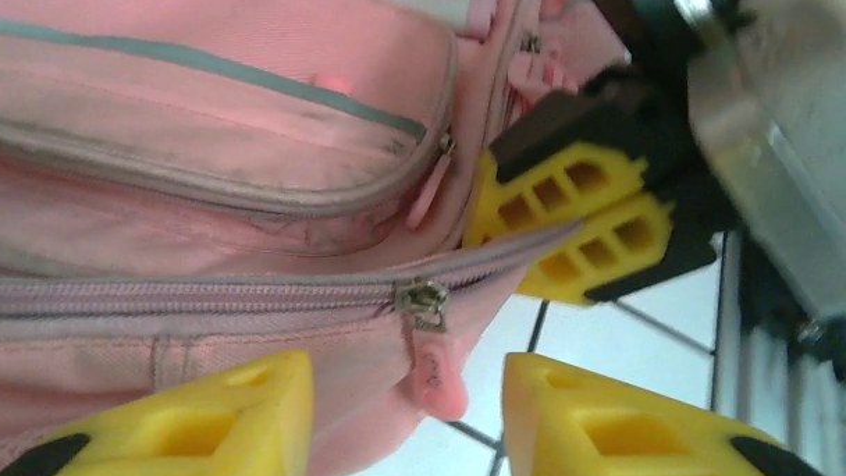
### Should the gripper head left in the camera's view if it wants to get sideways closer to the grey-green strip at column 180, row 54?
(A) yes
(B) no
A

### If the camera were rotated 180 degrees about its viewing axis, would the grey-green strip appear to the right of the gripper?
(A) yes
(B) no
A

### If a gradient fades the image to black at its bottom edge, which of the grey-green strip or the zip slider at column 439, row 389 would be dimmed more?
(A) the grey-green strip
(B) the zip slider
B

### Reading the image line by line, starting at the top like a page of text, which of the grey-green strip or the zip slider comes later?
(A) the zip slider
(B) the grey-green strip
A

